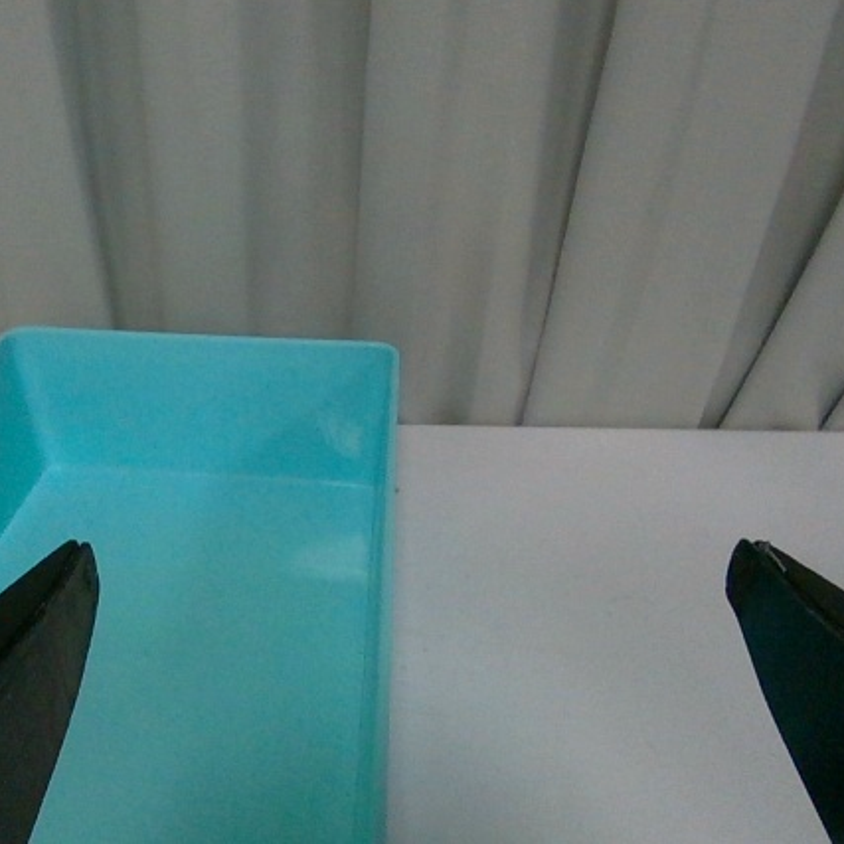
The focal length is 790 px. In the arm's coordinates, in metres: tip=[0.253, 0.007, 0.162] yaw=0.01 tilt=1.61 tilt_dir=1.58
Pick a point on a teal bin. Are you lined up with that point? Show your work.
Teal bin: at (194, 491)
Going straight down, the gripper lands: below the picture
Gap right in the picture ≈ -0.090 m
Gap up in the picture ≈ 0.337 m
Picture right, in the arm's axes = (cos(yaw), sin(yaw)) = (cos(0.01), sin(0.01)) = (1.000, 0.010)
Picture up, in the arm's axes = (-sin(yaw), cos(yaw)) = (-0.010, 1.000)
Move = gap right · picture right + gap up · picture up = -0.090 · (1.000, 0.010) + 0.337 · (-0.010, 1.000) = (-0.093, 0.336) m
Target = tip + move = (0.253, 0.007) + (-0.093, 0.336) = (0.160, 0.343) m
Length of the move = √((-0.093)² + 0.336²) = 0.349 m
Lined up (within 0.02 m)? 0.349 ≥ 0.02, so no
